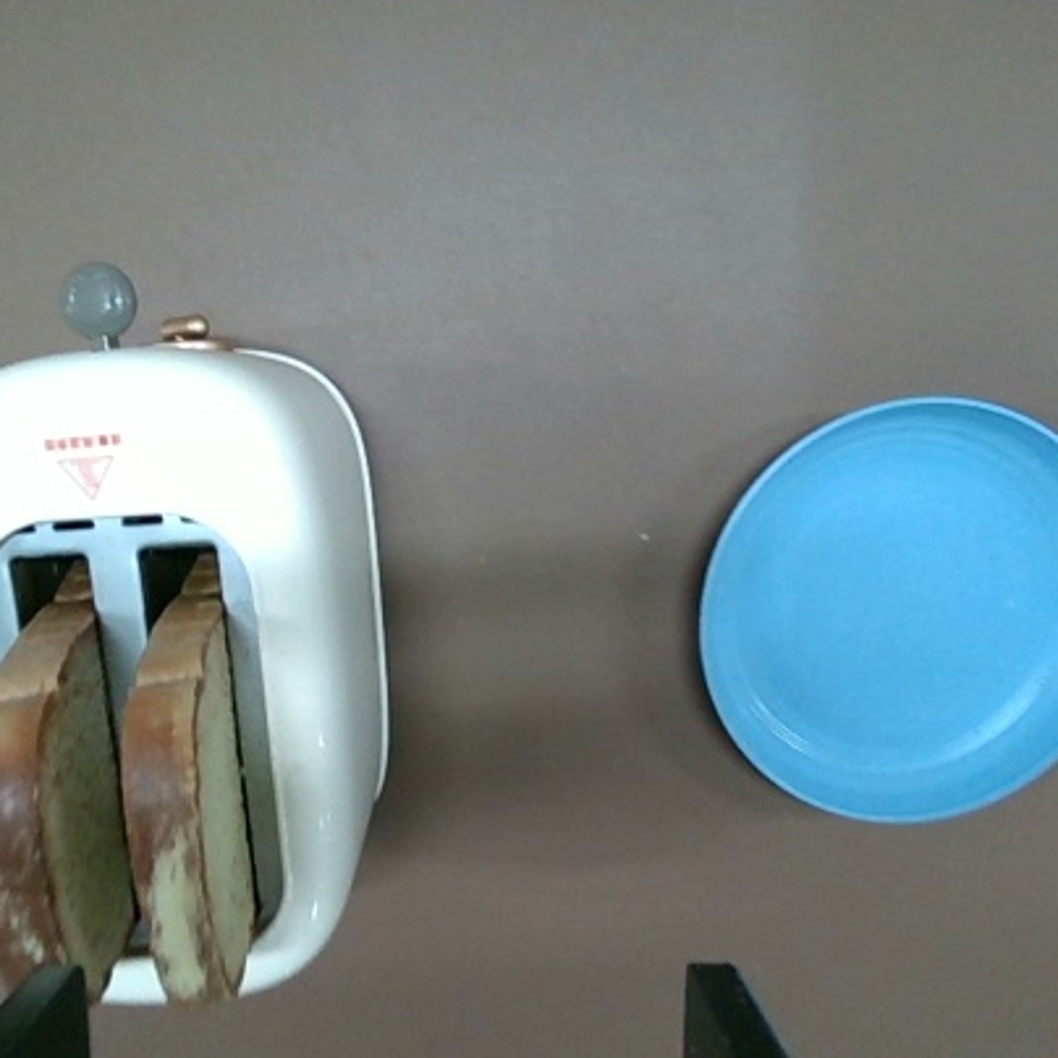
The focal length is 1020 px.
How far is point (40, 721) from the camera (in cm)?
26.7
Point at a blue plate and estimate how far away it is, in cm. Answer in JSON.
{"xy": [920, 593], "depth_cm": 47.6}
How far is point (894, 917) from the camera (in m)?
0.514
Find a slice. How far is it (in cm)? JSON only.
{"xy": [187, 813], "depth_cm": 25.6}
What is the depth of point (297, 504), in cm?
32.1
